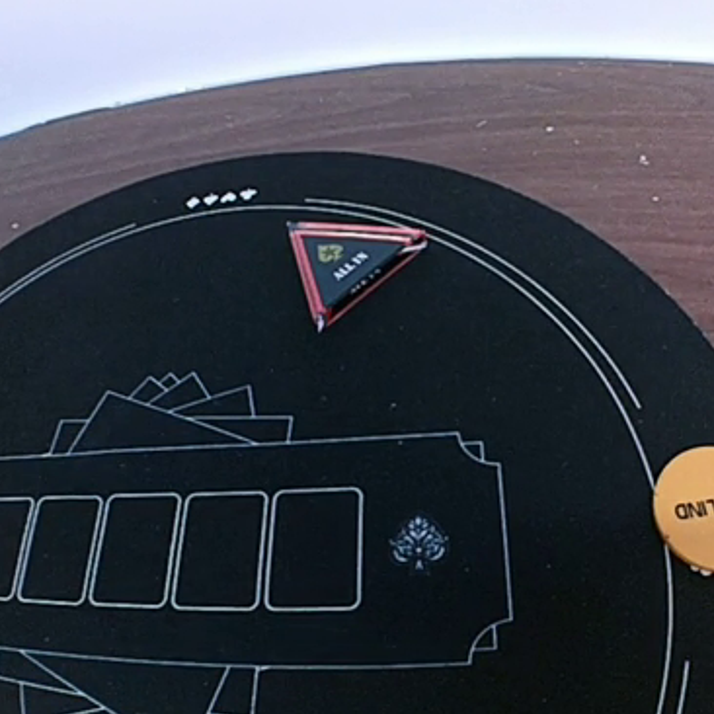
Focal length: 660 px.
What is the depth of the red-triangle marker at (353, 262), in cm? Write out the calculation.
Physical size: about 5.9 cm
Opposite edges: (300, 277), (425, 244)
Size in pixels = sqrt((425 - 300)^2 + (277 - 244)^2) = 129 px
Depth = focal length * physical size / size in pixels = 660 * 5.9 / 129 = 30.2 cm
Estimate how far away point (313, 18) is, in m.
0.408
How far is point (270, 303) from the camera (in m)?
0.290
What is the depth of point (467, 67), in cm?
40.8
